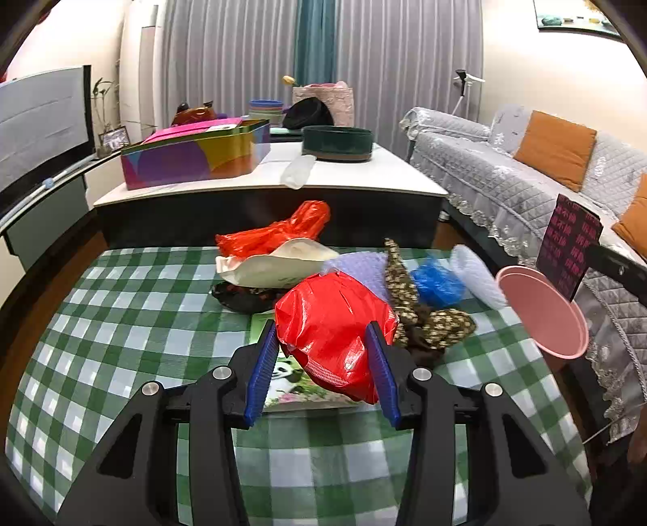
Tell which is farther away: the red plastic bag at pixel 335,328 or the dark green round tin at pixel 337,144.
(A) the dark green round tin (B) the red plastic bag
A
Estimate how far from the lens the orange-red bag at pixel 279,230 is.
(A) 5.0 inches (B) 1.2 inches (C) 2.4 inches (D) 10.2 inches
D
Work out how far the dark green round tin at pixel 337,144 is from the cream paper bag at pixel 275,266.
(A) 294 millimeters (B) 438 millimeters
A
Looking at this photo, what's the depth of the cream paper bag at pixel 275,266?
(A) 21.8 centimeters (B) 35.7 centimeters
A
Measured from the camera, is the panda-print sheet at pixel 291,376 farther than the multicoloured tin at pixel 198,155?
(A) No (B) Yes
A
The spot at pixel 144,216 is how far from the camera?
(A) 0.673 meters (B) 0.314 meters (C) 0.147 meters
B
